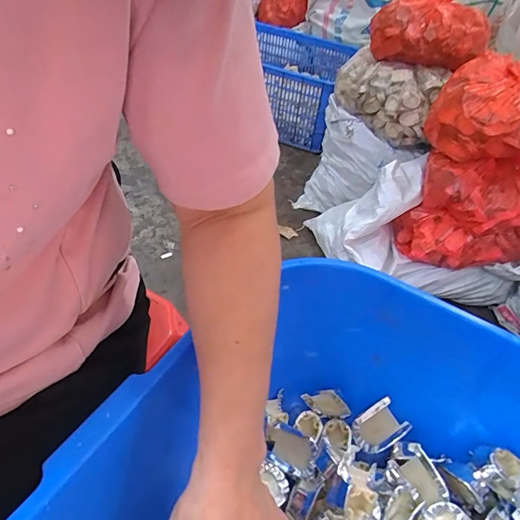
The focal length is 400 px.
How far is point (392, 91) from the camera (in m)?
1.12
